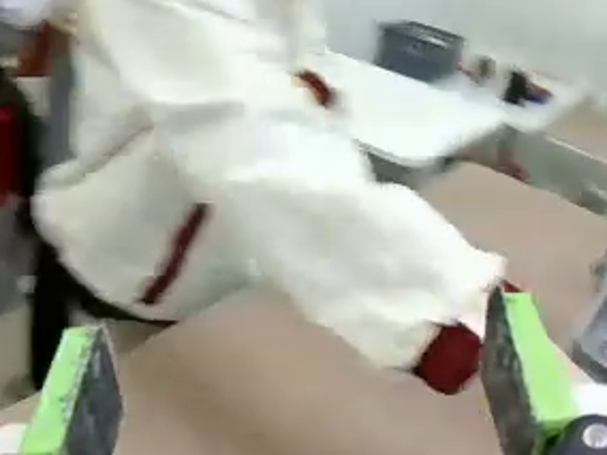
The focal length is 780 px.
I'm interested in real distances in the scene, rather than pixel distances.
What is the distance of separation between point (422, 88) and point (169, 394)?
1351 mm

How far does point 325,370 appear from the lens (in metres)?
0.74

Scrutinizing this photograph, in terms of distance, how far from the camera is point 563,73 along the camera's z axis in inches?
140.52

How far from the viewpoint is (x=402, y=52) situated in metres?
2.30

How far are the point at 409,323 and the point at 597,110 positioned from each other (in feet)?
7.21

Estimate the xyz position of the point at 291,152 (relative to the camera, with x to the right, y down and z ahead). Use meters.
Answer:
(-0.008, -0.055, 0.574)

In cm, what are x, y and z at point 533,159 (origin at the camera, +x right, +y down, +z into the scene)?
(107.4, -29.3, 349.9)

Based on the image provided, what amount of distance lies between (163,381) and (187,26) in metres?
0.31

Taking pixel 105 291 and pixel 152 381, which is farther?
pixel 105 291

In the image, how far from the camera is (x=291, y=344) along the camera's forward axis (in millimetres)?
767

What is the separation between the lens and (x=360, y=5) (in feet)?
9.29

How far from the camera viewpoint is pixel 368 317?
1.817ft

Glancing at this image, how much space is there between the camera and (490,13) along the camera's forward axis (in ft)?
11.99

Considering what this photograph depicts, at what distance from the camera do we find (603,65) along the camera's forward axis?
135.94 inches

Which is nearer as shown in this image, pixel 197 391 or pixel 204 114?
pixel 204 114

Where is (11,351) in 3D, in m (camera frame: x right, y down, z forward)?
(-0.720, 0.325, 1.839)

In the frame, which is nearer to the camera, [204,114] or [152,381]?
[204,114]

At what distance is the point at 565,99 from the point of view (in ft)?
8.25

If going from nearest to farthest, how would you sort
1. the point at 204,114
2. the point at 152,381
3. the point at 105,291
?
the point at 204,114 < the point at 152,381 < the point at 105,291

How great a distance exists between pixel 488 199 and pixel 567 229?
141mm

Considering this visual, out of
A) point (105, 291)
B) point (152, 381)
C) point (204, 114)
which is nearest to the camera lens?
point (204, 114)

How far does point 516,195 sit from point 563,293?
32.4 centimetres

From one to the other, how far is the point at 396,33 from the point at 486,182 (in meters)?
1.08
